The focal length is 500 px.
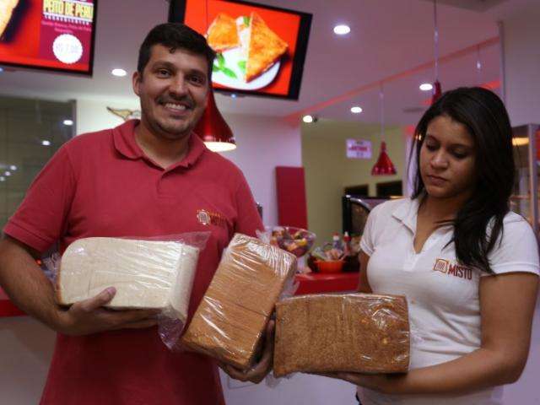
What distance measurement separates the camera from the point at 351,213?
125 inches

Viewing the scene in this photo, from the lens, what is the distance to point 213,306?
128cm

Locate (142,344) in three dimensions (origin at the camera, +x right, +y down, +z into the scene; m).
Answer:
(-0.36, 0.40, 1.40)

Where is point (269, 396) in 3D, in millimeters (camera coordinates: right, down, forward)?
(-2, 918, 2375)

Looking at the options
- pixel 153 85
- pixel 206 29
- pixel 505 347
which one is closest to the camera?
pixel 505 347

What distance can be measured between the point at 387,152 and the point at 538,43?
8251mm

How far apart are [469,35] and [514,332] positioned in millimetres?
4465

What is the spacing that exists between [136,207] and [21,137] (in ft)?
21.4

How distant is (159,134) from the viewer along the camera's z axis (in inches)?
60.9

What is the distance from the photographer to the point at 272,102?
7.74 metres

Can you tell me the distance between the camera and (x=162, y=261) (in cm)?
124

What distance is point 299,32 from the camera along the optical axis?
11.5 ft

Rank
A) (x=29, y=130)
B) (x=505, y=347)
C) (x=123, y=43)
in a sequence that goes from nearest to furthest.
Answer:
(x=505, y=347), (x=123, y=43), (x=29, y=130)

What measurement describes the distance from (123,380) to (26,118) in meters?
6.78

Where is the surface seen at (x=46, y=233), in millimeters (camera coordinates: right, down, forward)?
(-611, 84, 1377)

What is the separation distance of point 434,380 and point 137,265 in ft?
2.55

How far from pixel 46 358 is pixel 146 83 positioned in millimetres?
1235

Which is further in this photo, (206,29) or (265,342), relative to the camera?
(206,29)

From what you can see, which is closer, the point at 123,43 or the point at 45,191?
the point at 45,191

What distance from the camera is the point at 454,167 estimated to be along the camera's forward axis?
133 cm

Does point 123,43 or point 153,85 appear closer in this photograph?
point 153,85

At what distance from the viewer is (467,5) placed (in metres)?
4.10

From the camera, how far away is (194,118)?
153 cm
